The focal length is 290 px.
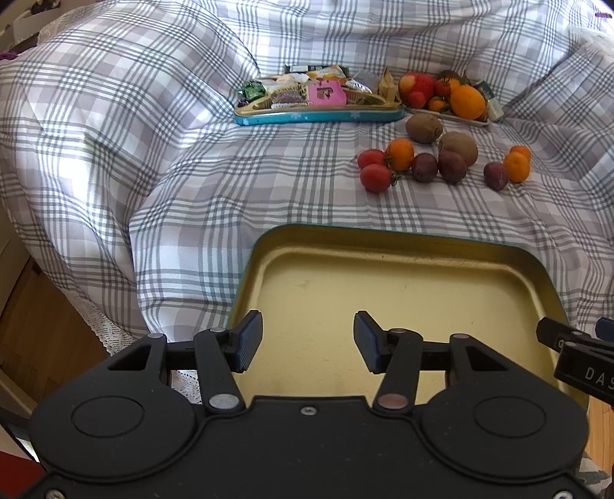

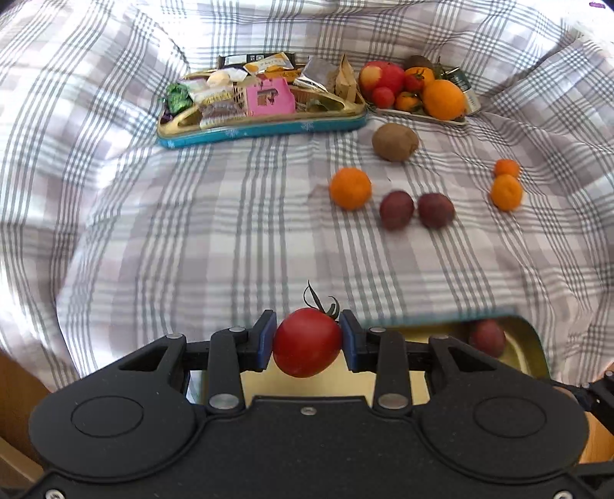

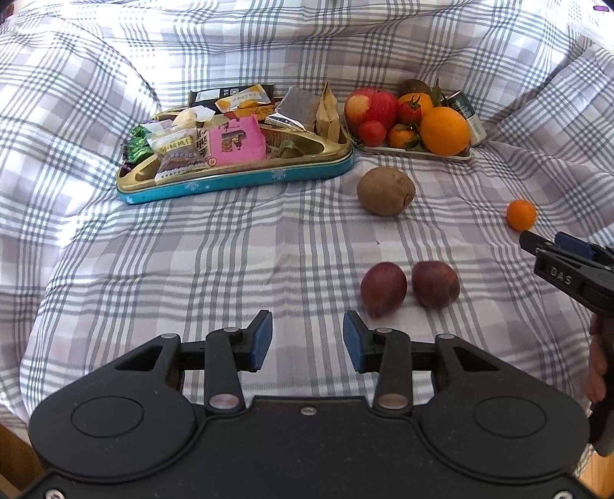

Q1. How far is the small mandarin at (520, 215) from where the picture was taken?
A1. 25.8 cm from the camera.

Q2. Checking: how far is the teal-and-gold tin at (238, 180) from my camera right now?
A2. Looks like 30.4 cm.

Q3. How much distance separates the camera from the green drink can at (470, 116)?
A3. Close to 38.7 cm.

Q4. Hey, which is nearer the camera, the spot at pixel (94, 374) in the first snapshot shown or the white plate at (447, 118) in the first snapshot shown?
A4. The closer one is the spot at pixel (94, 374) in the first snapshot shown.

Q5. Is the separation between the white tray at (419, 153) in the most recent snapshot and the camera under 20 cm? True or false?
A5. False

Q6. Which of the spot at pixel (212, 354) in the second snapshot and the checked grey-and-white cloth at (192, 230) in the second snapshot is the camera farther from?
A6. The checked grey-and-white cloth at (192, 230) in the second snapshot is farther.

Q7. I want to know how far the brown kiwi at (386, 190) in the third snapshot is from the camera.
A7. The depth is 25.8 cm.

